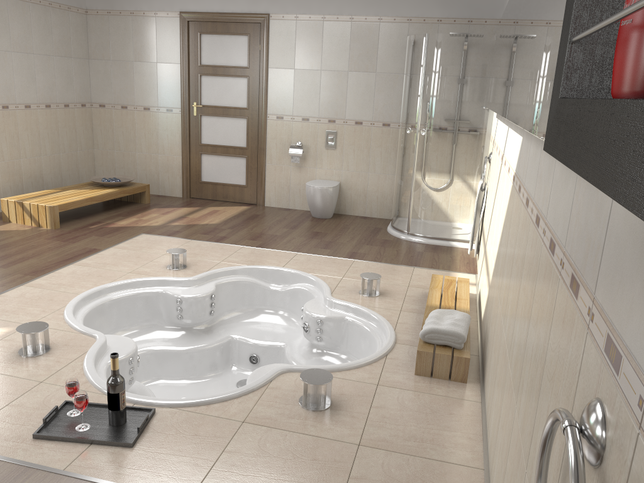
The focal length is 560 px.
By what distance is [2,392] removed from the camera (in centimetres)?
249

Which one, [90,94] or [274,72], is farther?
[90,94]

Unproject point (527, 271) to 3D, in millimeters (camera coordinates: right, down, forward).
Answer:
(639, 93, 1730)

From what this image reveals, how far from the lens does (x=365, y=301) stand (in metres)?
3.79

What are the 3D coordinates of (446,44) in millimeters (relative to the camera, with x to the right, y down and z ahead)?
(1096, -1725, 4896)

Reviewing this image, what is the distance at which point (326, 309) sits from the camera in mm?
3743

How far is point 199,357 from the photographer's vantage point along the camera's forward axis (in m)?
3.89

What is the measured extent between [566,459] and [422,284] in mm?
3219

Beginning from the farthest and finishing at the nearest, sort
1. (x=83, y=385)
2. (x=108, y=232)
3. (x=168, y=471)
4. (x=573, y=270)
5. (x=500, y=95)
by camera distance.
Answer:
(x=108, y=232) → (x=500, y=95) → (x=83, y=385) → (x=168, y=471) → (x=573, y=270)

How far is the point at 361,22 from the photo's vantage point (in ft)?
19.2

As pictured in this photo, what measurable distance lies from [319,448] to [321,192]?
12.8 ft

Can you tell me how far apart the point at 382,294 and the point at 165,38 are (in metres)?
4.29

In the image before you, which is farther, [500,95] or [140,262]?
[140,262]

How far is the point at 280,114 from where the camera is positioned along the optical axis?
6302 millimetres

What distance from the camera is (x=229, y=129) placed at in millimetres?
6528

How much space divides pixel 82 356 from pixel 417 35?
12.9 ft

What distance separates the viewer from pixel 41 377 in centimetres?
263

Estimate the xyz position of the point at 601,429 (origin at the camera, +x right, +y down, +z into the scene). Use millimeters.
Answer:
(396, 267, 790)

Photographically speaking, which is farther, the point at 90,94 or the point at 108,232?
the point at 90,94

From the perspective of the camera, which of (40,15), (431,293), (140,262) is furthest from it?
(40,15)

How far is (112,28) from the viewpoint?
6544mm

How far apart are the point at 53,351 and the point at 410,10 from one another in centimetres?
467

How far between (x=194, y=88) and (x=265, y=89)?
880 mm
